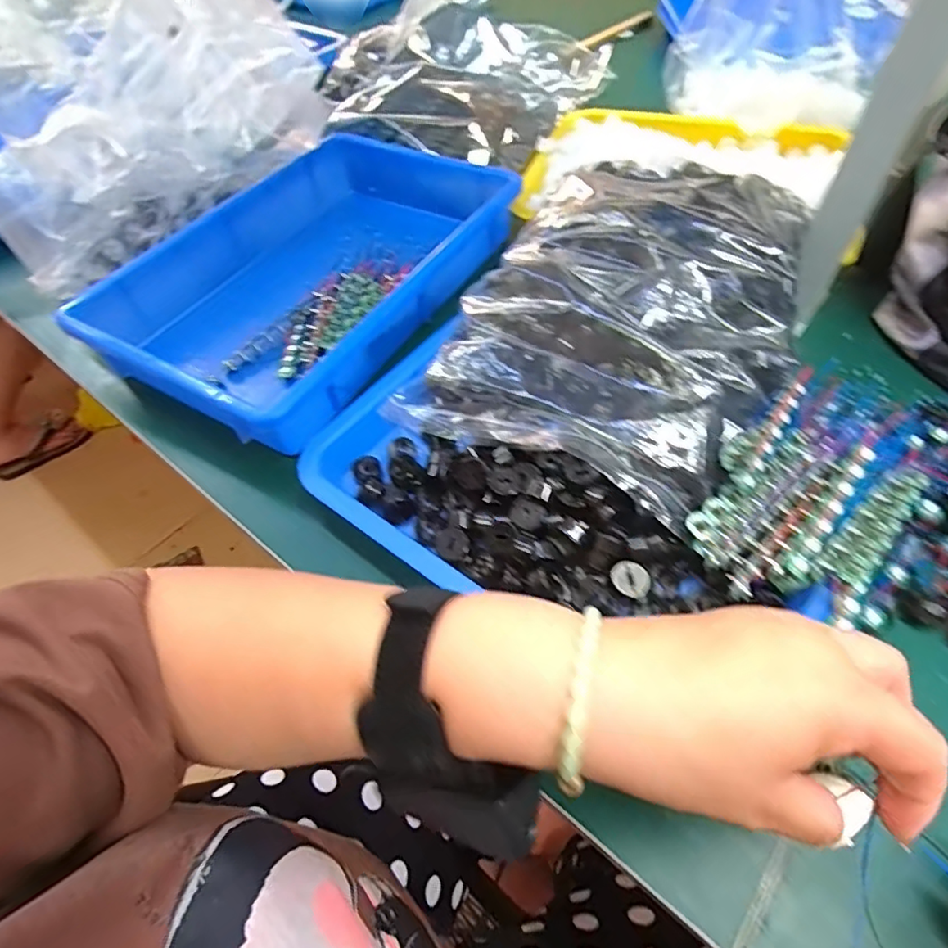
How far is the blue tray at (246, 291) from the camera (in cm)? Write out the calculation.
Edge pixels: (57, 320), (519, 180)
Real size: about 45.7 cm
Apparent size = sqrt((519 - 57)^2 + (320 - 180)^2) = 483 px
Focal length: about 550 px
Depth = focal length * real size / apparent size = 550 * 45.7 / 483 = 52.0 cm
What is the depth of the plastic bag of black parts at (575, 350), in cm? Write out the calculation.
Edge pixels: (393, 413), (806, 207)
Real size: about 34.7 cm
Apparent size = sqrt((806 - 393)^2 + (413 - 207)^2) = 462 px
Depth = focal length * real size / apparent size = 550 * 34.7 / 462 = 41.3 cm
